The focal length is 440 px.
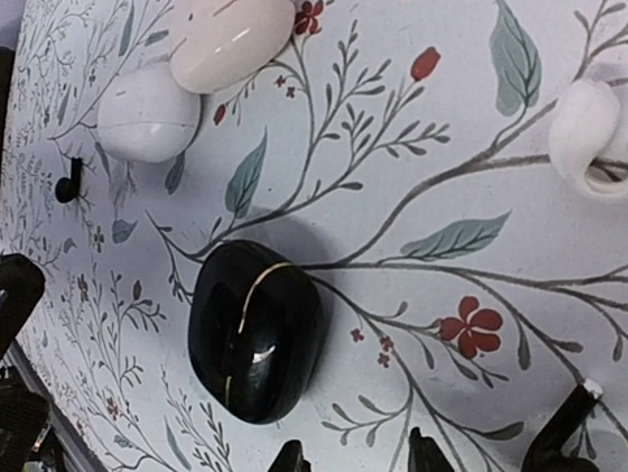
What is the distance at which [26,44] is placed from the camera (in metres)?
0.405

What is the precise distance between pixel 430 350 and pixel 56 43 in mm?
380

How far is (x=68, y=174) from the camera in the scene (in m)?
0.275

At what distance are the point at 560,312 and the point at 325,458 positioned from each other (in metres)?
0.088

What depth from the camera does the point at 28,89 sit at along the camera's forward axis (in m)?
0.378

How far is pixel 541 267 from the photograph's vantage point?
88mm

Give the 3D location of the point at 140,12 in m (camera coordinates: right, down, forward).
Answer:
(-0.096, -0.119, 0.207)

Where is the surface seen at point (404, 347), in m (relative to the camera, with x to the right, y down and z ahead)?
(0.023, 0.029, 0.112)

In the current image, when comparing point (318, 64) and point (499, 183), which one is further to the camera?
point (318, 64)

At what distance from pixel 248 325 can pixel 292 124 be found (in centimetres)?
6.2

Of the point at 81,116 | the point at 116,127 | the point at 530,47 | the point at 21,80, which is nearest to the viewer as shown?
the point at 530,47

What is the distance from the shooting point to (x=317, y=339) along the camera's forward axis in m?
0.124

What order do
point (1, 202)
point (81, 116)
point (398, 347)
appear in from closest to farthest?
point (398, 347)
point (81, 116)
point (1, 202)

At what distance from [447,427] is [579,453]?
0.035 metres

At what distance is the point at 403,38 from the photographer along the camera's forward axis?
0.108 meters

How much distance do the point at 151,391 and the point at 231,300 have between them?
0.391ft

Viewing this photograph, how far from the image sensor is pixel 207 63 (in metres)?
0.131

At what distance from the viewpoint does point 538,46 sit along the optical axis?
85 millimetres

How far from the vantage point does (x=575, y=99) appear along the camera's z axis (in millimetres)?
71

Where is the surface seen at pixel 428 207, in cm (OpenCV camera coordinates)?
(2.8, -0.7, 10.6)

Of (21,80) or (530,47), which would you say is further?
(21,80)

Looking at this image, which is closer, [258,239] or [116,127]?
[258,239]

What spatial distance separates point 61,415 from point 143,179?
0.276 metres
